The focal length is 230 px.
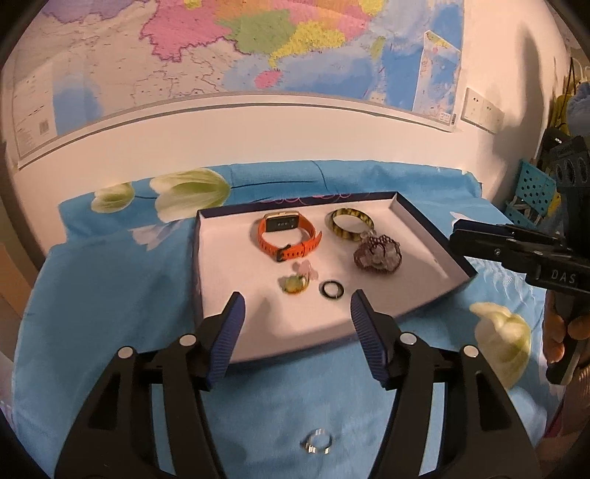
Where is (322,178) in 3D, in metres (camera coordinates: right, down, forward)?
(0.042, -0.095, 0.357)

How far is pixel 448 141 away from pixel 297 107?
0.38 metres

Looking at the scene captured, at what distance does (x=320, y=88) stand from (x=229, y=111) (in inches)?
5.46

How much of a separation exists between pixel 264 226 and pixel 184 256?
99mm

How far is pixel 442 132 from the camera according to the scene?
395mm

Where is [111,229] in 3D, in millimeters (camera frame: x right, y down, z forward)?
(-299, -12, 275)

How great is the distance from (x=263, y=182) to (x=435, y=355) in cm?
31.4

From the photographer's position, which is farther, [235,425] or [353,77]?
[353,77]

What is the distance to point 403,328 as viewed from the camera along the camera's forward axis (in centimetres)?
18.7

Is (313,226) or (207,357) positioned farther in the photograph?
(313,226)

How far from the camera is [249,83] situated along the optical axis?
0.26 meters

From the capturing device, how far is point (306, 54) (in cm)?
24.4

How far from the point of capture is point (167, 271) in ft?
0.69

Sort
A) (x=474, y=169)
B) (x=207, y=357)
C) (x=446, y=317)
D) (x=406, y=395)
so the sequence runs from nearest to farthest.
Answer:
(x=406, y=395) < (x=207, y=357) < (x=446, y=317) < (x=474, y=169)

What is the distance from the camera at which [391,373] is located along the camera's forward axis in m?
0.06

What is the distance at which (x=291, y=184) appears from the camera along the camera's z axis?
347 mm

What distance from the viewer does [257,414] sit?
0.12 m

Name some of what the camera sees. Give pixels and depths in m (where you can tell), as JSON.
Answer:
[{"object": "dark beaded bracelet", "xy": [377, 254]}, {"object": "yellow-black bangle", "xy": [349, 224]}, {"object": "large coloured map", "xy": [236, 55], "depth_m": 0.222}, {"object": "black ring", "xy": [331, 289]}, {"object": "shallow white-lined tray", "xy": [221, 265], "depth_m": 0.227}, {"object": "silver ring", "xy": [316, 441]}]
